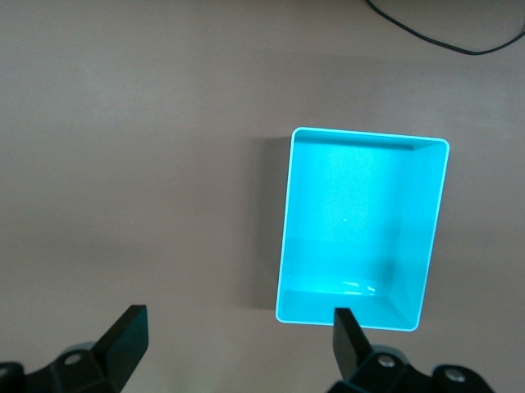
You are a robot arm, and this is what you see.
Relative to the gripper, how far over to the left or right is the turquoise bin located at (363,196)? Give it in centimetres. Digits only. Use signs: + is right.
+19.0

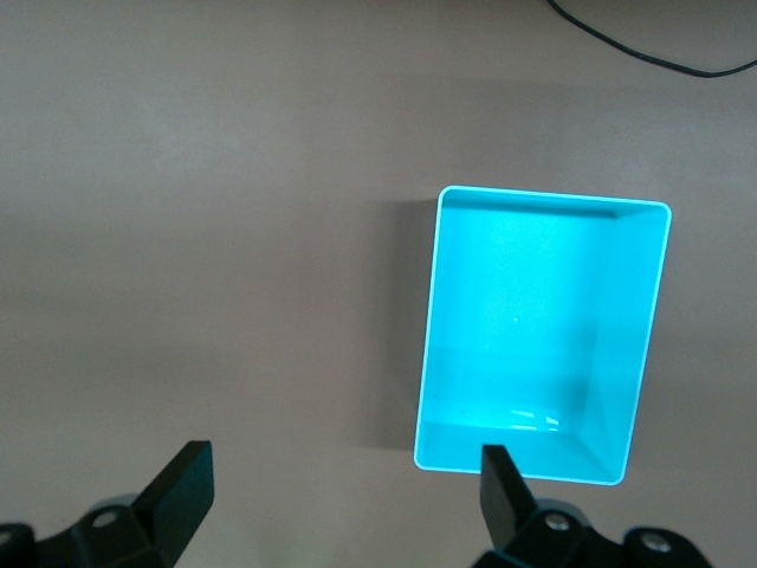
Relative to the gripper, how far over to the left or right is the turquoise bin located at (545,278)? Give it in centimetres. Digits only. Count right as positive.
+21.3

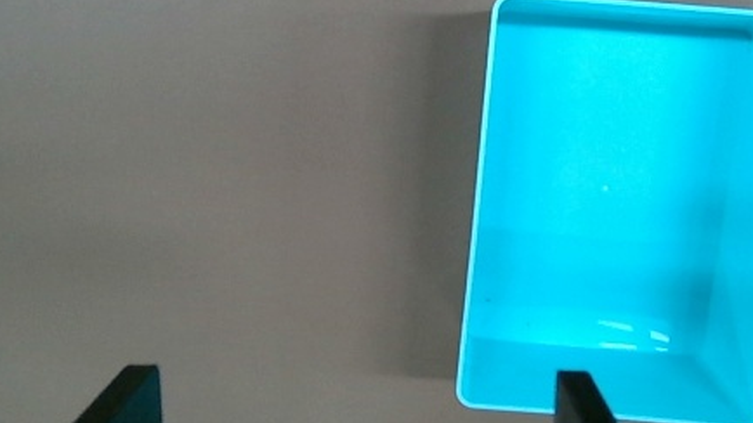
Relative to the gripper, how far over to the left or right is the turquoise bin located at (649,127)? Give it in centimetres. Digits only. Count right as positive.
+21.3

